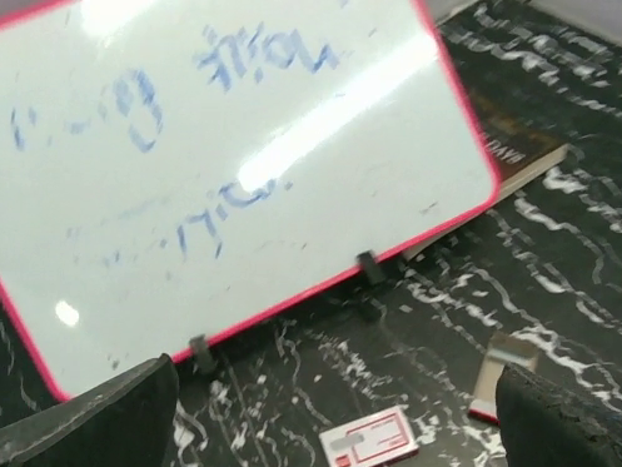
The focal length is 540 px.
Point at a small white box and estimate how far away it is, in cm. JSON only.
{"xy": [367, 443], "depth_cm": 42.0}
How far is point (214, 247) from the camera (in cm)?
44.6
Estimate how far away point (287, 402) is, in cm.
45.6
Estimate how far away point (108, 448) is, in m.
0.107
